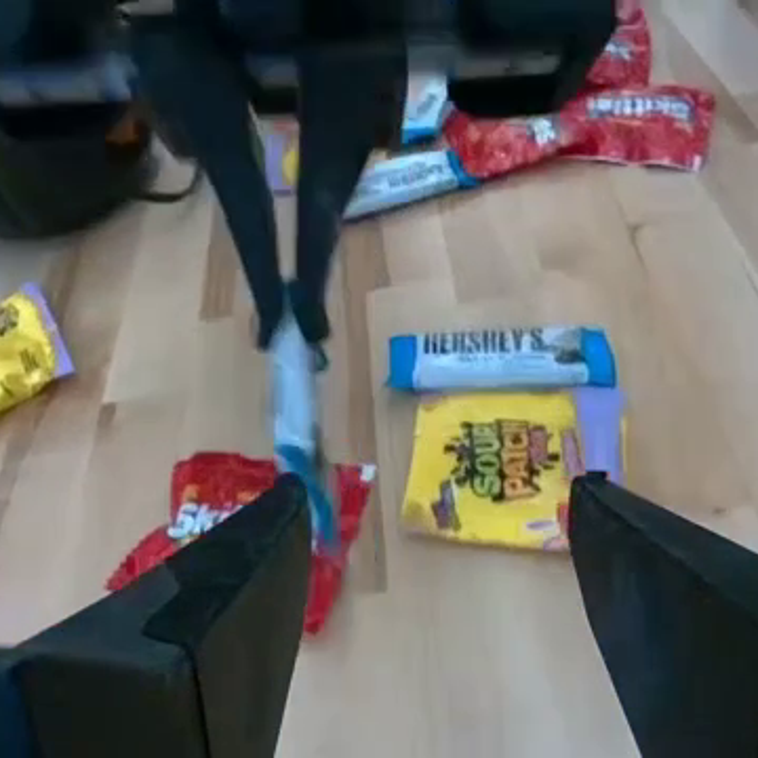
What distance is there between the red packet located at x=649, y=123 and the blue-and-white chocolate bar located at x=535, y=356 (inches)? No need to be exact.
Straight line: 7 in.
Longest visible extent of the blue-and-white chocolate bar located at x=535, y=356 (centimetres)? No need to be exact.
It's 9 cm long.
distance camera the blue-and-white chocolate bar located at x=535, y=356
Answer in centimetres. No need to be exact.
I'd estimate 28 cm.
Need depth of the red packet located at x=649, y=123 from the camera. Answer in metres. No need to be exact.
The red packet located at x=649, y=123 sits about 0.37 m away.
